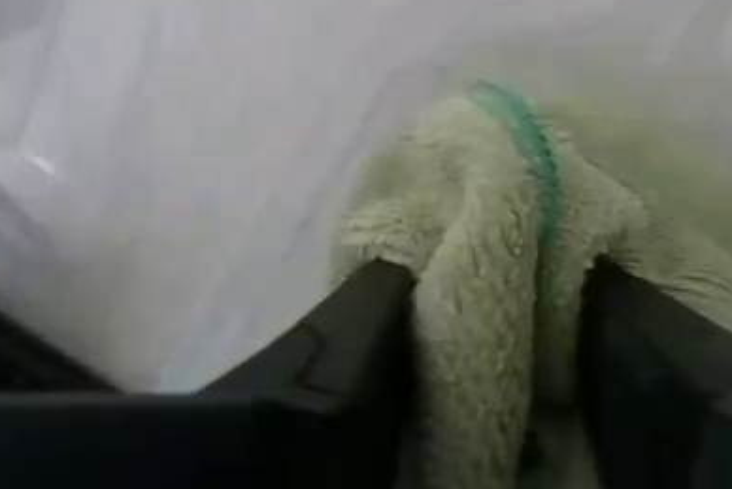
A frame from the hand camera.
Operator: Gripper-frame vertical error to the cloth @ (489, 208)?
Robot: 1.7 centimetres up.
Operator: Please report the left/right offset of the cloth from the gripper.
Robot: 0.2 centimetres left.
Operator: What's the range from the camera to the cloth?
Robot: 9.5 centimetres.
